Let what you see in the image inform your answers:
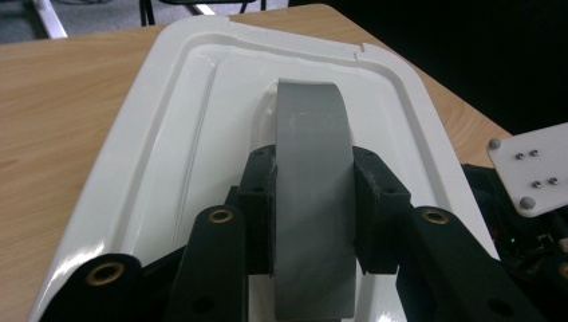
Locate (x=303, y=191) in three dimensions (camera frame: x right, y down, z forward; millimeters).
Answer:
(6, 9, 91)

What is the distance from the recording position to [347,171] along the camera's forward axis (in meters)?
0.094

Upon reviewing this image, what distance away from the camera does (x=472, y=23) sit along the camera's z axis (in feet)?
3.211

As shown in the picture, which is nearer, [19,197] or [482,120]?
[19,197]

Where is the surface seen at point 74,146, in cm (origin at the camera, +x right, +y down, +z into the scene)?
(-20.5, -1.4, 28.2)

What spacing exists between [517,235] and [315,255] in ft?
0.594

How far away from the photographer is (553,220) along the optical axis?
0.164 m

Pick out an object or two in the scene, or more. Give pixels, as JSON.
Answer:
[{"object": "grey handle", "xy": [311, 134]}]

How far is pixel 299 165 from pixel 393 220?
33 mm

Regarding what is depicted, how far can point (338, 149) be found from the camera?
97 mm

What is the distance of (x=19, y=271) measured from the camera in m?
0.208

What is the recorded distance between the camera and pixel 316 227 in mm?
88

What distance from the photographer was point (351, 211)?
0.091 metres

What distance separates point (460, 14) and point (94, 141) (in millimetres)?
1168

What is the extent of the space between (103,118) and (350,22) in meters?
0.482

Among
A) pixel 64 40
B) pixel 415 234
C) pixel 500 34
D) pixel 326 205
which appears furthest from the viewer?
pixel 500 34

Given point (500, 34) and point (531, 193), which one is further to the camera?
point (500, 34)

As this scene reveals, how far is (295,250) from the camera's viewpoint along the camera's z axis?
8.6 cm
